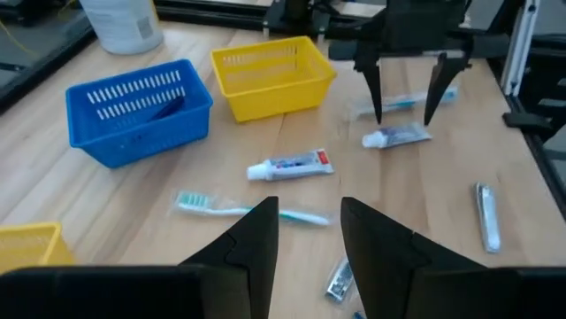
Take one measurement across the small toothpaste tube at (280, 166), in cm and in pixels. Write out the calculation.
Real size ≈ 9.9 cm
Opposite edges: (247, 171), (328, 160)
Size in pixels = √((328 - 247)² + (171 - 160)²) = 82 px
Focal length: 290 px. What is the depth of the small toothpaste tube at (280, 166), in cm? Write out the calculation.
Depth = focal length · real size / size in pixels = 290 · 9.9 / 82 = 35.0 cm
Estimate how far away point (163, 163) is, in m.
0.348
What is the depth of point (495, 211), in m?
0.306
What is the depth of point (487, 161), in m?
0.362
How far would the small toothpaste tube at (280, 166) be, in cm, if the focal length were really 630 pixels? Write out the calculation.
Depth = focal length · real size / size in pixels = 630 · 9.9 / 82 = 76.1 cm
